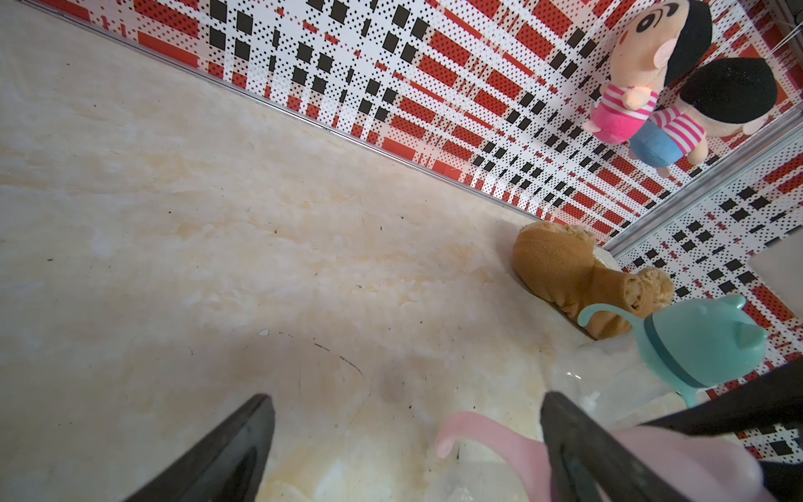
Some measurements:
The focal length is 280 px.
Is the mint cap located at (704, 344) less than 30 in from the gripper's fingertips?
(A) No
(B) Yes
Answer:
(B) Yes
